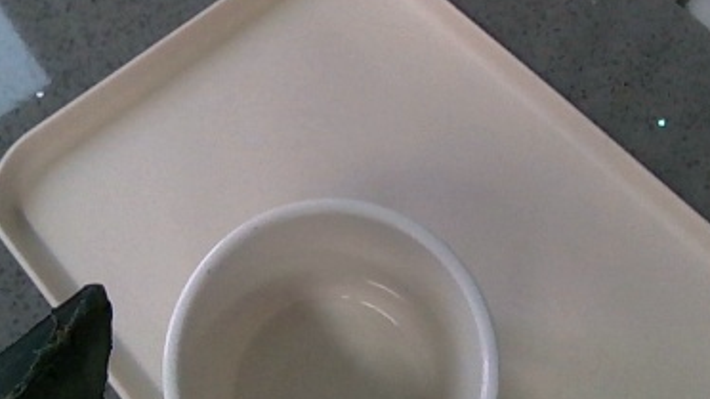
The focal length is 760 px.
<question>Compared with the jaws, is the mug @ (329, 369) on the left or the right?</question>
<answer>Left, I think.</answer>
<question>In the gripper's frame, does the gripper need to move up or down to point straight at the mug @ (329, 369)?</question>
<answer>The gripper should go down.</answer>
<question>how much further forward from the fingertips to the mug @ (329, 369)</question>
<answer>13.3 cm ahead.</answer>
